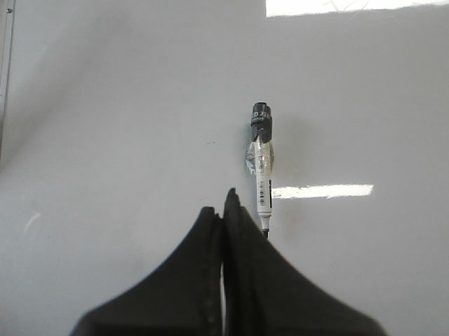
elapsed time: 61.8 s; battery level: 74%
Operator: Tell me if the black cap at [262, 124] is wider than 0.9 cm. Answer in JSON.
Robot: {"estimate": true}
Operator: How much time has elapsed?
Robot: 61.8 s
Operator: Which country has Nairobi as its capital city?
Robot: Kenya
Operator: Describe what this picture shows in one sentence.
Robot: A slim black-and-white object like a pen or marker is seen against a plain pale grey surface, with a dark gripper pointing up from the bottom edge.
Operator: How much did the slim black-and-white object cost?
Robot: Can't tell from the photo
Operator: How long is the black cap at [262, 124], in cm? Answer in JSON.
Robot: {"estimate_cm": 3.5}
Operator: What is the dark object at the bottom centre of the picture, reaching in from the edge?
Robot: A black gripper
